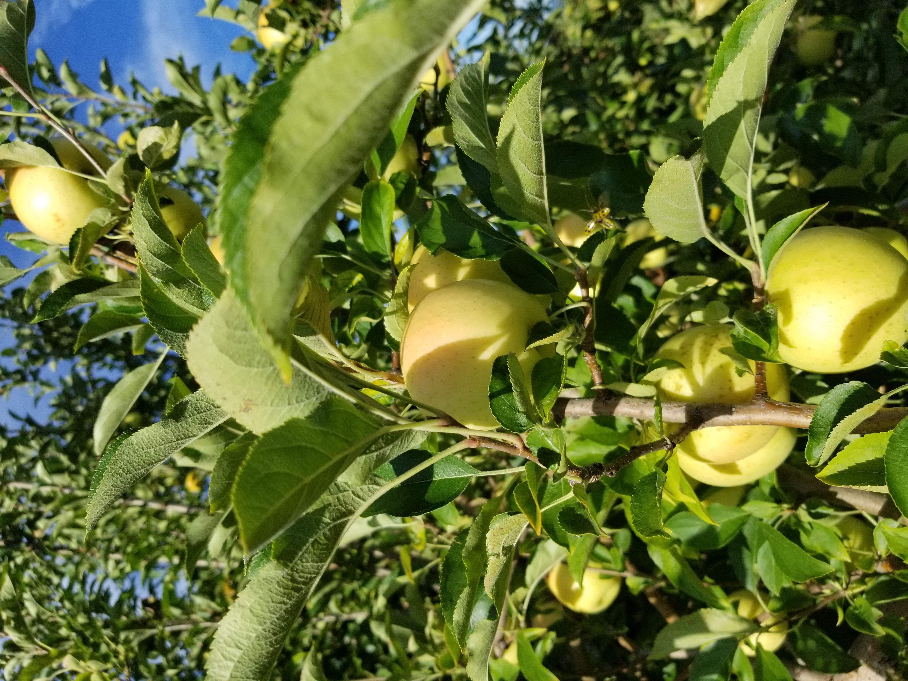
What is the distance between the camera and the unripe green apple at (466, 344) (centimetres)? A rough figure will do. 33 cm
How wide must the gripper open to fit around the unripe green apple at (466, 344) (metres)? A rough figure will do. 0.07 m
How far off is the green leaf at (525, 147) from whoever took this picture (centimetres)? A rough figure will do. 29 cm
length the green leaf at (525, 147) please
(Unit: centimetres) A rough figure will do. 6 cm
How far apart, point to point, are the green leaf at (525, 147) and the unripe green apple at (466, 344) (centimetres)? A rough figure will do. 10 cm
